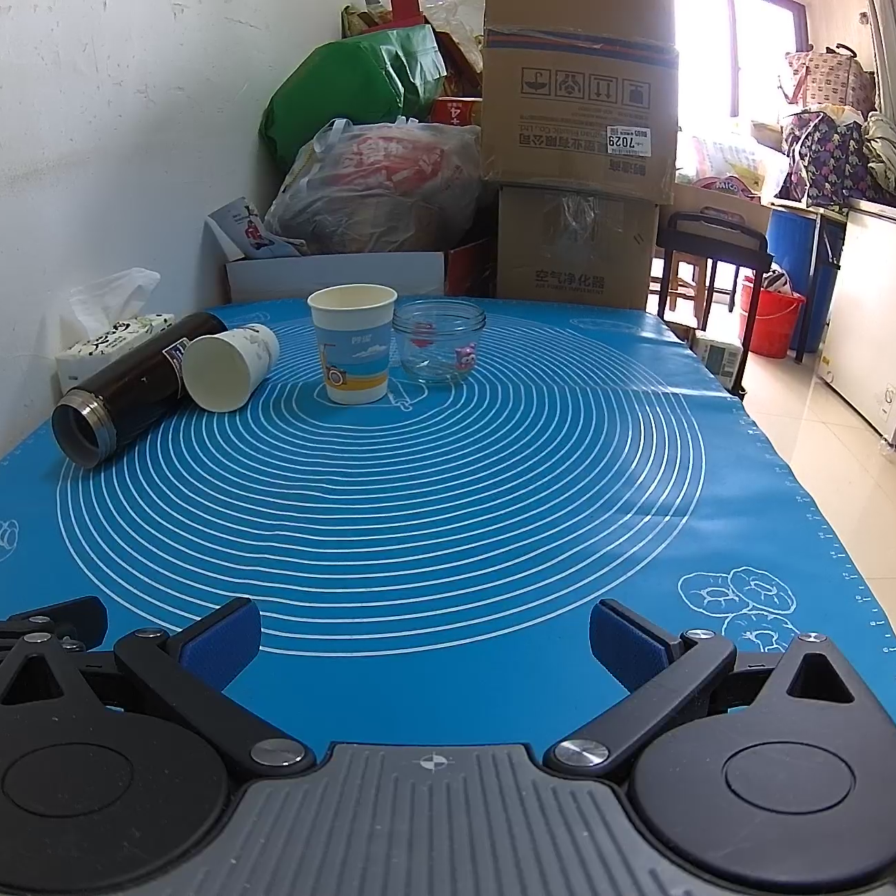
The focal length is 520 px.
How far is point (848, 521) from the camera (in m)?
1.013
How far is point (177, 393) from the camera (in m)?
0.397
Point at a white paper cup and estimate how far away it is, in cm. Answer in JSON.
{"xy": [353, 316], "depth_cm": 36.0}
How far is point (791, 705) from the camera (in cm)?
5.9
